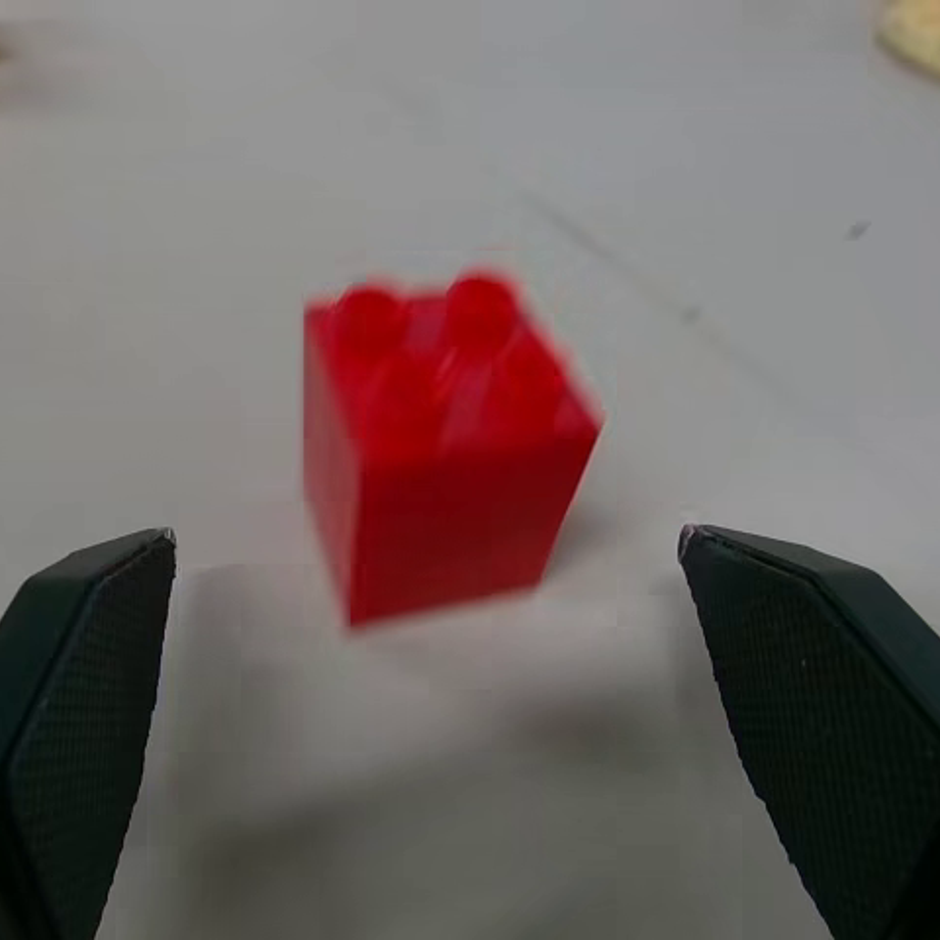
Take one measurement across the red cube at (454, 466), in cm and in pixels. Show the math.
True span ≈ 4.5 cm
Edge pixels: (414, 290), (484, 598)
Span in the image = √((484 − 414)² + (598 − 290)²) = 316 px
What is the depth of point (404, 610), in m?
0.111
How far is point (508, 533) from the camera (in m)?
0.105
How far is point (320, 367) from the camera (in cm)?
10.0
